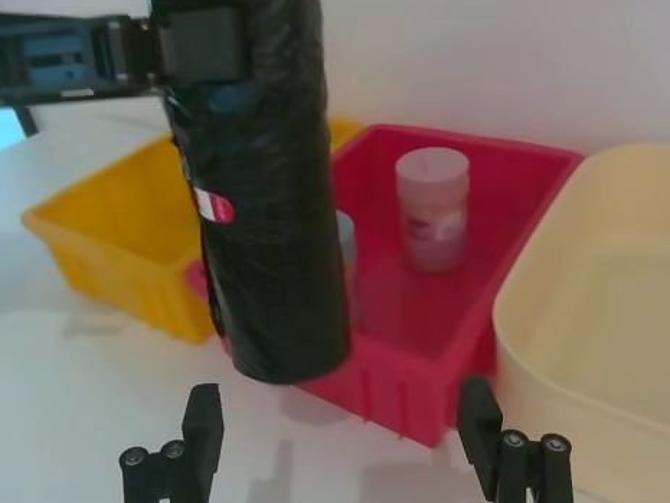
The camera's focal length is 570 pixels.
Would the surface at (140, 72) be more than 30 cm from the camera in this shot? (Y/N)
N
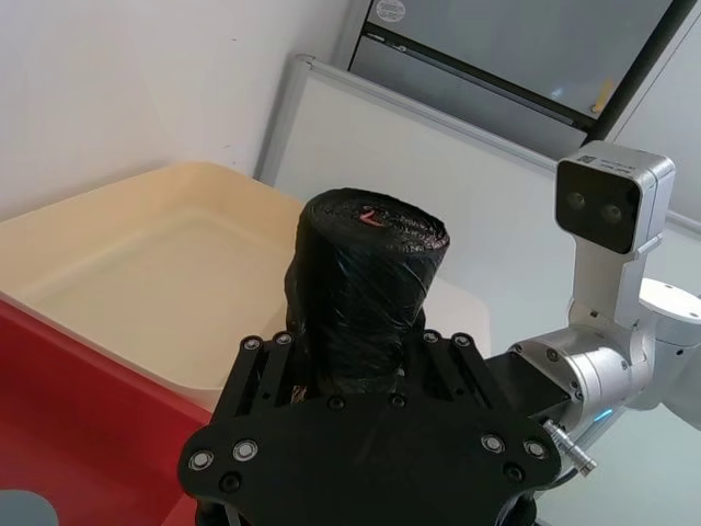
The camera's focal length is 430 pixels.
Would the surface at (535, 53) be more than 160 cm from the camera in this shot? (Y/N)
N
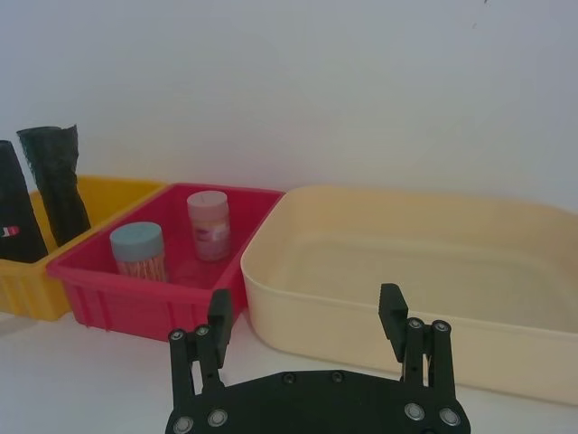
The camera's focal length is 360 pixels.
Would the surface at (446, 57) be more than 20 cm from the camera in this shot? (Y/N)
Y
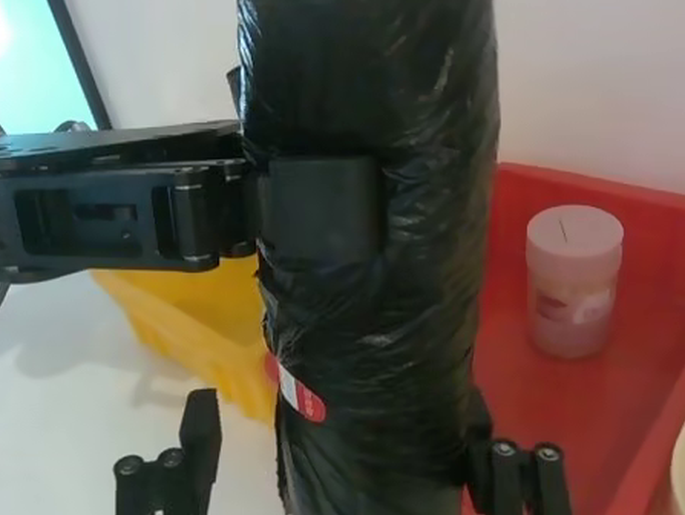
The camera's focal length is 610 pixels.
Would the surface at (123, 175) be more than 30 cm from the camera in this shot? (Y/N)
N
